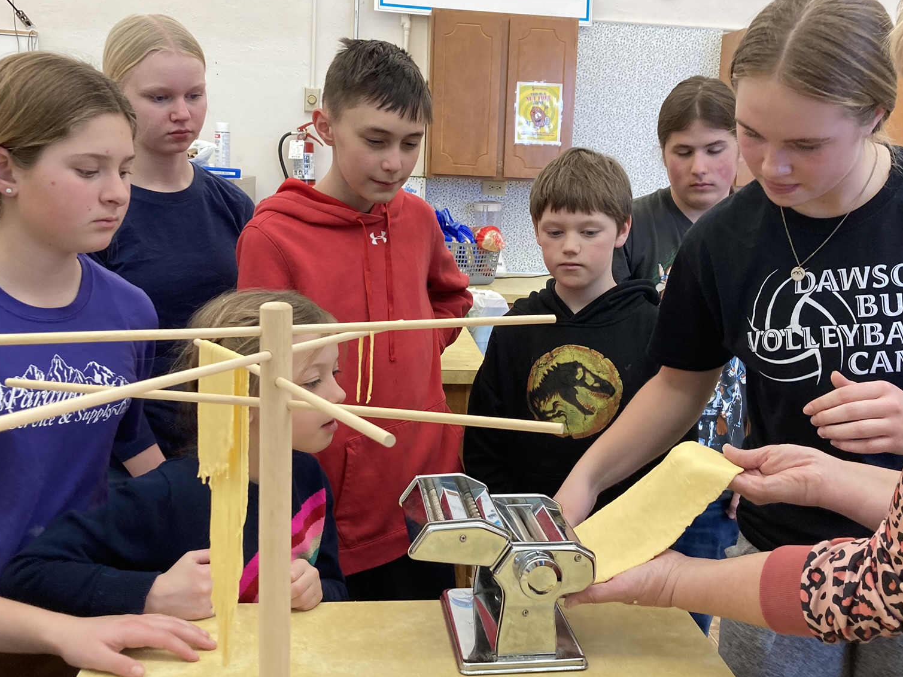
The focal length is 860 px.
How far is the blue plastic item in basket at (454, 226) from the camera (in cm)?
365.2
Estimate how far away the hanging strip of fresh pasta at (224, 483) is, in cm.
65.3
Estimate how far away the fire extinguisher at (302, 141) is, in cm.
425.4
